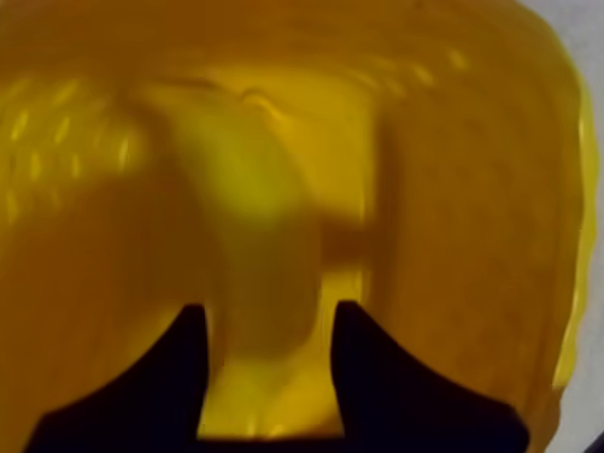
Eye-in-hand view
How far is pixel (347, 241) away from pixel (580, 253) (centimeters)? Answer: Somewhere around 13.3 centimeters.
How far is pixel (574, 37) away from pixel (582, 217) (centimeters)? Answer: Somewhere around 9.7 centimeters.
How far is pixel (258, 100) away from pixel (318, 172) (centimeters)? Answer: Somewhere around 4.0 centimeters.
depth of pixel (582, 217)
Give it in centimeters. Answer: Estimated at 21.6 centimeters.
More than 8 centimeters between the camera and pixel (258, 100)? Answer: yes
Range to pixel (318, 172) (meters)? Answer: The camera is 0.194 meters from pixel (318, 172).
